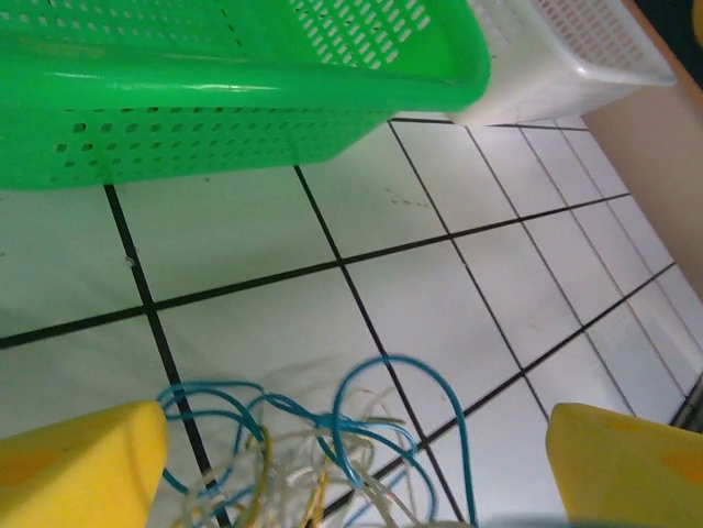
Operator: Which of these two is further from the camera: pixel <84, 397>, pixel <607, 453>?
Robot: Pixel <84, 397> is farther.
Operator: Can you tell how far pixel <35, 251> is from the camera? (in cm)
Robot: Estimated at 15.7 cm.
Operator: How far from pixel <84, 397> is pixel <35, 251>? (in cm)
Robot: My estimate is 5.7 cm.
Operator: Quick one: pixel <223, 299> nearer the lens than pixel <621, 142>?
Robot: Yep.
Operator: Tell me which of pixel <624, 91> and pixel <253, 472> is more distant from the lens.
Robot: Pixel <624, 91> lies farther out.
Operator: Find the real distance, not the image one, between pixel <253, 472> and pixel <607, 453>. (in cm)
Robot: About 12.9 cm.
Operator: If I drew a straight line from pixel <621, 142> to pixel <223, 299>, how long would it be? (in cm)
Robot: My estimate is 62.6 cm.
